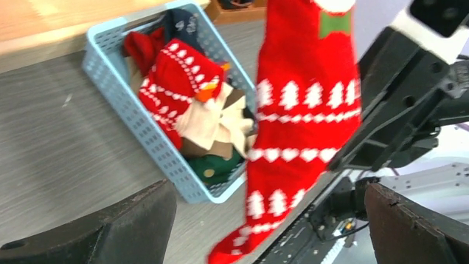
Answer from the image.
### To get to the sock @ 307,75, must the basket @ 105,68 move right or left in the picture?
right

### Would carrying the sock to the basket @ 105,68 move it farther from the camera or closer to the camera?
farther

